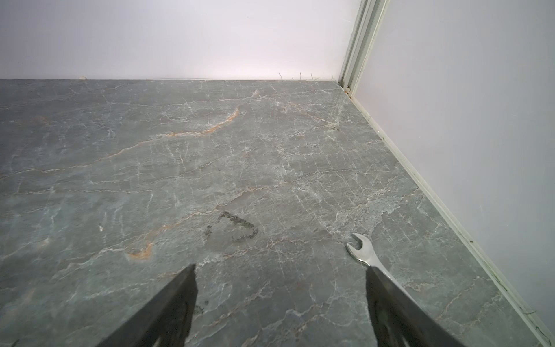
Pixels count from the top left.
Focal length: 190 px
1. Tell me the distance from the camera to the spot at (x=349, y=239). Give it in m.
Approx. 0.193 m
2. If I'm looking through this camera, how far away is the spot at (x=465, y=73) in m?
Approx. 0.225 m
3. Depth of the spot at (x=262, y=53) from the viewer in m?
Approx. 0.403 m
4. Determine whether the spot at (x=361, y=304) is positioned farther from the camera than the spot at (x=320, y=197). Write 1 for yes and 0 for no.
0
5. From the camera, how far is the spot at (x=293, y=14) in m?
Approx. 0.365 m
